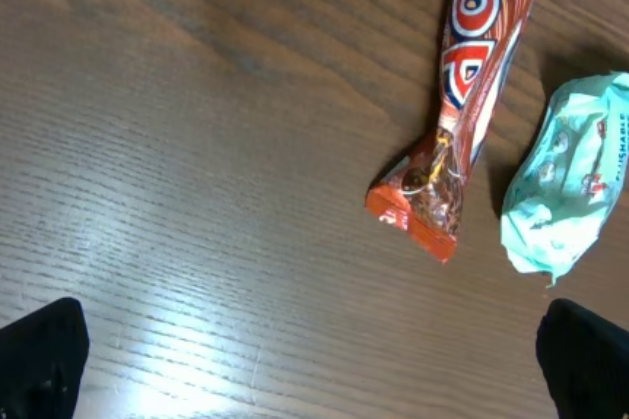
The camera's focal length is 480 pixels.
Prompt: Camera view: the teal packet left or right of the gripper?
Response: Right

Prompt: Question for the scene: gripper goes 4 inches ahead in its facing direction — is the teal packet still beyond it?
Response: Yep

